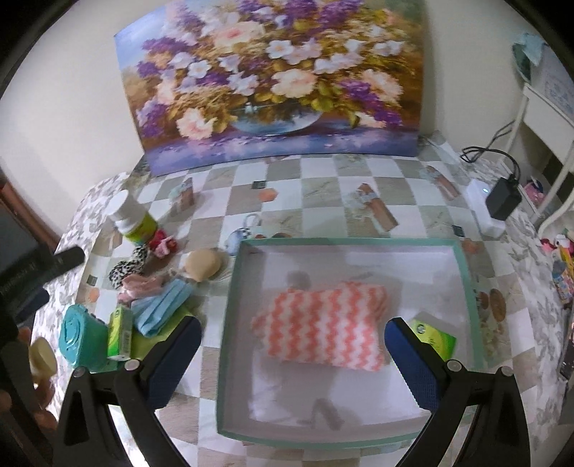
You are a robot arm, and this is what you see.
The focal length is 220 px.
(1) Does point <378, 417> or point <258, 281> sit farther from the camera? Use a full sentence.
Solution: Comparing point <258, 281> and point <378, 417>, the more distant object is point <258, 281>.
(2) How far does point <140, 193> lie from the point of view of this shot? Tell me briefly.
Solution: Point <140, 193> sits 41.1 cm from the camera.
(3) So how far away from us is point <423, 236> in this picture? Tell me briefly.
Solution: By my estimate, point <423, 236> is 27.6 cm from the camera.
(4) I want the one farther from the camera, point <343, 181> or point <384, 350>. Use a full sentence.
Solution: Out of point <343, 181> and point <384, 350>, the one further from the camera is point <343, 181>.
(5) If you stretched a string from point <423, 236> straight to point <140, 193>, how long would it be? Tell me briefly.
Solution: The Euclidean distance from point <423, 236> to point <140, 193> measures 56.9 cm.
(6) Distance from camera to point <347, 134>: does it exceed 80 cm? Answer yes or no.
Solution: no
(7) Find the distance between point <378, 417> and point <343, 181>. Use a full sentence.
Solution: In the real scene, point <378, 417> and point <343, 181> are separated by 33.8 cm, point to point.
